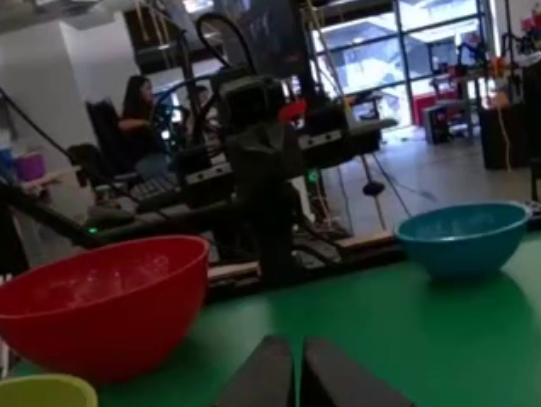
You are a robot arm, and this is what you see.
The small blue bowl at <480, 240> would end up on which side, right or left, if the picture were turned through 360°? Answer: right
If you cut the picture in two and binned the half with the red bowl at <94, 314>, which half, left or right, did you bin? Answer: left
